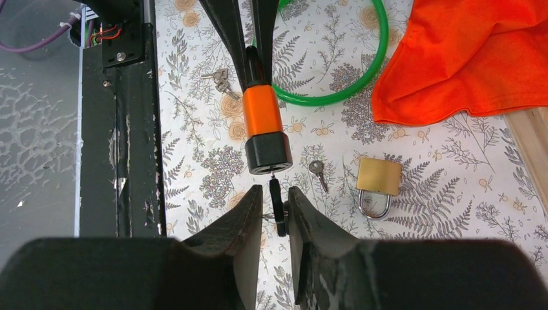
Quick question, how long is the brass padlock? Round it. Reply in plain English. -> 7 centimeters.
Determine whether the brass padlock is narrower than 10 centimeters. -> yes
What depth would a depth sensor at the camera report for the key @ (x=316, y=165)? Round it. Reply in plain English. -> It's about 36 centimeters away.
